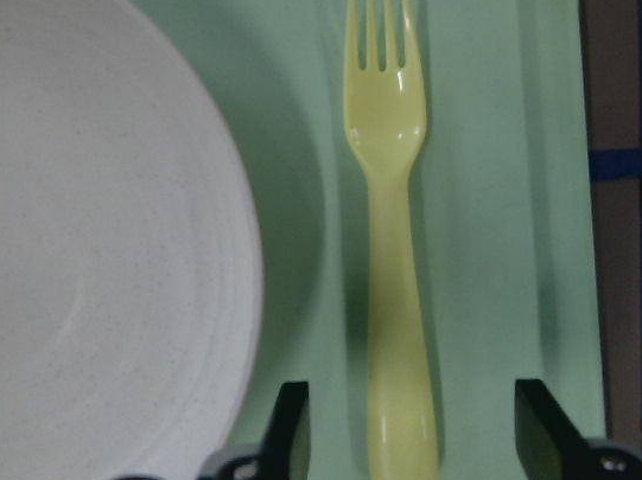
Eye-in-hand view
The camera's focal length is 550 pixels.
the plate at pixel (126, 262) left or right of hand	Left
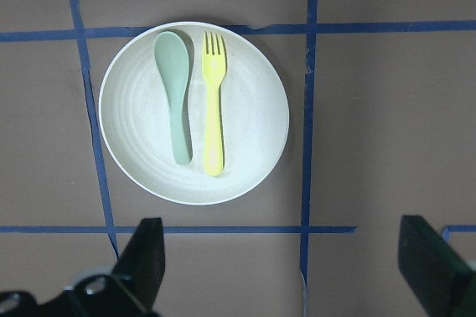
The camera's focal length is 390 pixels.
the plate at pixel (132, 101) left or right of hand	Left
